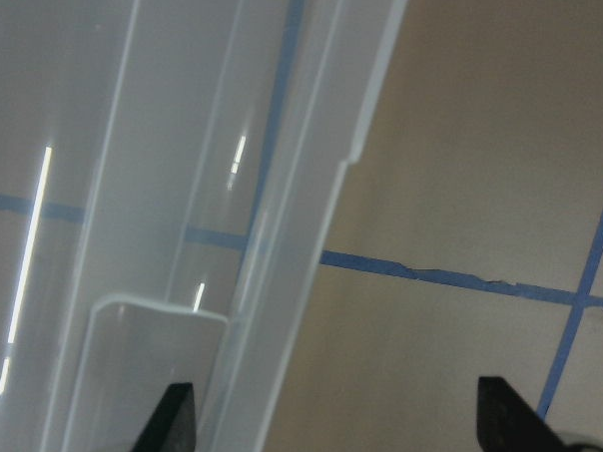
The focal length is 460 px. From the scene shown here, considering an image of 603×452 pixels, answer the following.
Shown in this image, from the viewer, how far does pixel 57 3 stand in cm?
26.0

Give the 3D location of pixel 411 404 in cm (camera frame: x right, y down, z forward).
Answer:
(8.0, 13.0, 33.9)

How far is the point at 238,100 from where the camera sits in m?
0.280

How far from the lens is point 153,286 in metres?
0.303

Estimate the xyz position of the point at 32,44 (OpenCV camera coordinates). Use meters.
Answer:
(-0.154, -0.104, 0.263)

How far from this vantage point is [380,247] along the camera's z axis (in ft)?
1.016

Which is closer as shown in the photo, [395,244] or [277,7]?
[277,7]

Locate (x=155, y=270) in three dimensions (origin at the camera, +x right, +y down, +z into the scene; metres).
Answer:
(-0.095, 0.029, 0.300)

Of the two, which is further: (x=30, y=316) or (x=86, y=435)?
(x=86, y=435)

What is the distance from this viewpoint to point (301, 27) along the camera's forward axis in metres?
0.274

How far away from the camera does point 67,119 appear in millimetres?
275

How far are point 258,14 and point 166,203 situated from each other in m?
0.126

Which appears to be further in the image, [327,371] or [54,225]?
[327,371]

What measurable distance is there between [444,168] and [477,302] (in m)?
0.099

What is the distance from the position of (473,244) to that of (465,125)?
8.0 centimetres

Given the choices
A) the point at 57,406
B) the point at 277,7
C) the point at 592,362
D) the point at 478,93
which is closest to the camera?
the point at 277,7

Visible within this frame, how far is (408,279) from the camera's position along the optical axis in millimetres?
316

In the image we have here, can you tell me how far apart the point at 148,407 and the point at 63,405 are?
57mm

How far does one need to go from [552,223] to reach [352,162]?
144 mm

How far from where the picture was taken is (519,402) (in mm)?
127

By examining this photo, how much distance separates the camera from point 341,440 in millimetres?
341

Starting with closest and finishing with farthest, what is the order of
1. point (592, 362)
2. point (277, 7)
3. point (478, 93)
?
point (277, 7), point (478, 93), point (592, 362)

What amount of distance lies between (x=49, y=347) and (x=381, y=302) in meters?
0.224
